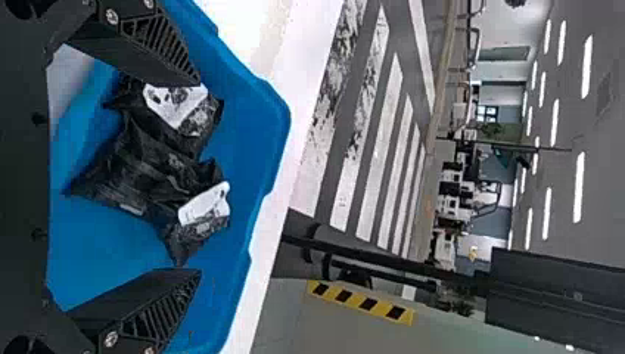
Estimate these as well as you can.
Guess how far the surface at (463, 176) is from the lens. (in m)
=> 9.53 m
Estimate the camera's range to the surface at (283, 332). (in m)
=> 2.21 m
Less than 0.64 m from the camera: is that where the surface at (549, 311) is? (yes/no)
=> no
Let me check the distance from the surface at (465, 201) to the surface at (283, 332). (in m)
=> 8.69 m
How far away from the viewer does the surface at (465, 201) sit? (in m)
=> 9.55 m
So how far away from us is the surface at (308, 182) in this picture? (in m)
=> 2.29 m
